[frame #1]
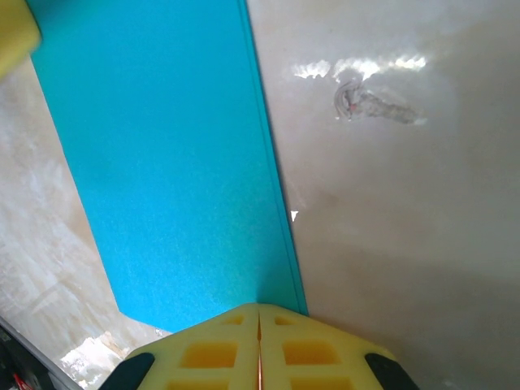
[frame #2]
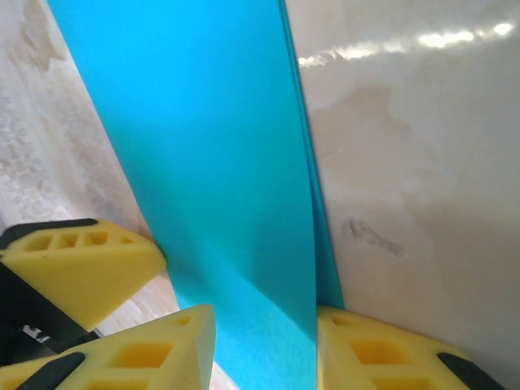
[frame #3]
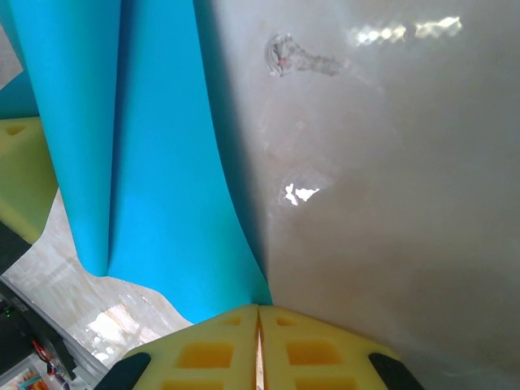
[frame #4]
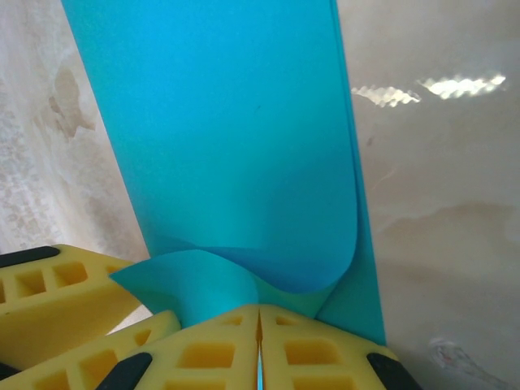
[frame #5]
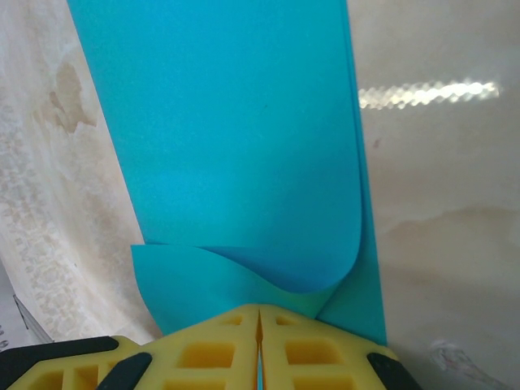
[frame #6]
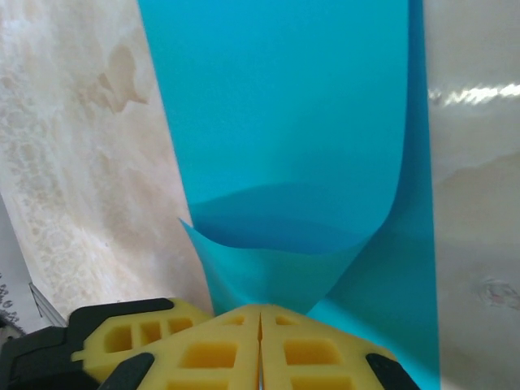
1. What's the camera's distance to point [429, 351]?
~81 millimeters
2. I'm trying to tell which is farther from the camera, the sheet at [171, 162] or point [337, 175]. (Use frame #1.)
The sheet at [171, 162]
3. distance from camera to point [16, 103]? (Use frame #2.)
~205 millimeters
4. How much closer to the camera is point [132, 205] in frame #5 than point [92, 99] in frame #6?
45 millimeters
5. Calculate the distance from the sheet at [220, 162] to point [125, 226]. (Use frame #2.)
~97 millimeters
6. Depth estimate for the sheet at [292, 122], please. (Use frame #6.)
~90 millimeters
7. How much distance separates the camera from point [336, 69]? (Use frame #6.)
~77 millimeters
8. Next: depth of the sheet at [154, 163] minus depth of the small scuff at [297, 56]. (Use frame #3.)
~30 millimeters
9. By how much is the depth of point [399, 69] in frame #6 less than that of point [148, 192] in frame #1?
34 millimeters
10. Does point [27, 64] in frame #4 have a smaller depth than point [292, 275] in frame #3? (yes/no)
No
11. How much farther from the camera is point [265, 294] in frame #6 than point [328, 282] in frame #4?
46 millimeters
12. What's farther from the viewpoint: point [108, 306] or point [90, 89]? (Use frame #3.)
Point [108, 306]
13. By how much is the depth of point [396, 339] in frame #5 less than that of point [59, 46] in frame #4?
59 millimeters
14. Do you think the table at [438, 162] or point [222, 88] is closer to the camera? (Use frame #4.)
The table at [438, 162]
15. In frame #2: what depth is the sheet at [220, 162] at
~92 millimeters
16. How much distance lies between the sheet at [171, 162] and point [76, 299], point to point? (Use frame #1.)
~140 millimeters
